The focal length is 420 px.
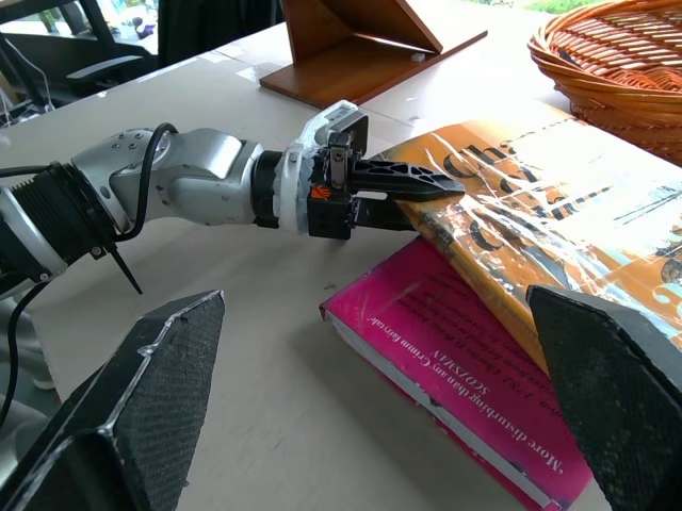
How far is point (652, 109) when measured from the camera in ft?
1.113

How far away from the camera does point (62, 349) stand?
281 mm

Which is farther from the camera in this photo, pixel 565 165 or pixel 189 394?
pixel 565 165

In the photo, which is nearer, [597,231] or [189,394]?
[189,394]

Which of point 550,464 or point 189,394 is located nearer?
point 189,394

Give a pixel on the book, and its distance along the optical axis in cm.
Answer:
[553, 212], 24.4 cm

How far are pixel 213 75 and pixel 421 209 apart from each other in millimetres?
489

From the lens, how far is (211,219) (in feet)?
0.965

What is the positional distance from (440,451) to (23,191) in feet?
0.936

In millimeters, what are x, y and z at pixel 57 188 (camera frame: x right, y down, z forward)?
(-174, -42, 259)

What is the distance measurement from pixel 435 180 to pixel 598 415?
7.91 inches

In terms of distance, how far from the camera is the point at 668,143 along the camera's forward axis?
1.170ft

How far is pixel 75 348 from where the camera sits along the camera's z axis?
281mm

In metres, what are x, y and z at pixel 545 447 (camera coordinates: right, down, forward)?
(0.089, 0.082, 0.176)

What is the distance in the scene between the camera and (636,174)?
0.264 meters

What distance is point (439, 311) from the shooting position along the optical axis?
0.235 metres

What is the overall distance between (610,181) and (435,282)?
0.430ft

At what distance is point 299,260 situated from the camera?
31.9 cm
